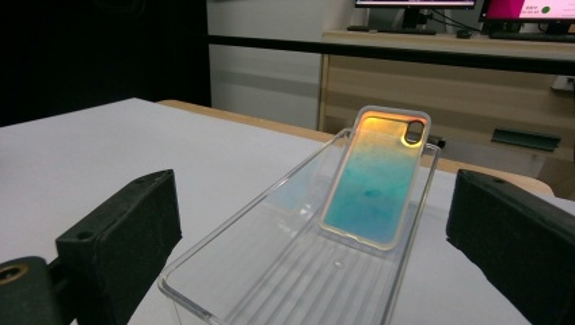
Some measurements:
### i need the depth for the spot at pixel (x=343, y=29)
1634 millimeters

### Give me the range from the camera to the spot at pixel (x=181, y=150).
436 millimeters

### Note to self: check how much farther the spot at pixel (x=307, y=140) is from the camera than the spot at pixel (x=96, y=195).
164 millimeters

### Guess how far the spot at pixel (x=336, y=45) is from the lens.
1124 millimeters

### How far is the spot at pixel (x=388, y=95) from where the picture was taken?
1396 millimeters

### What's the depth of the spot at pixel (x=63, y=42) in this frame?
1109 millimeters

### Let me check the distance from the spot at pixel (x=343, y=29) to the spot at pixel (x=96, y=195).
1615 millimeters

